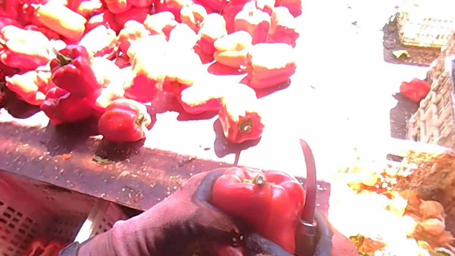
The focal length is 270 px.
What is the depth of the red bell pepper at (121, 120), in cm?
59.8
